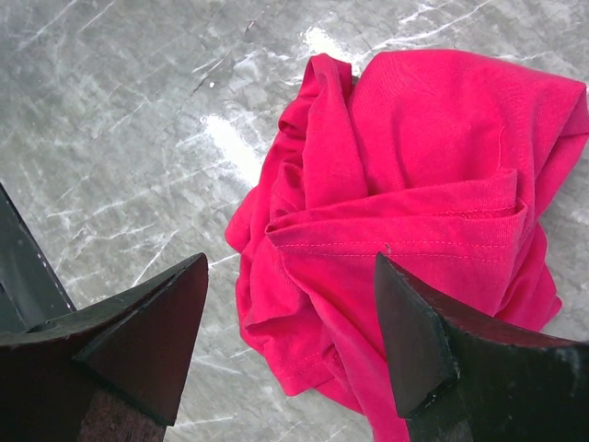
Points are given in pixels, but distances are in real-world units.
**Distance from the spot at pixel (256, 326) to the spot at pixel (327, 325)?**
74mm

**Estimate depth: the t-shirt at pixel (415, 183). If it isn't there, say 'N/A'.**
188mm

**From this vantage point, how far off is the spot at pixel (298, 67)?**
271mm

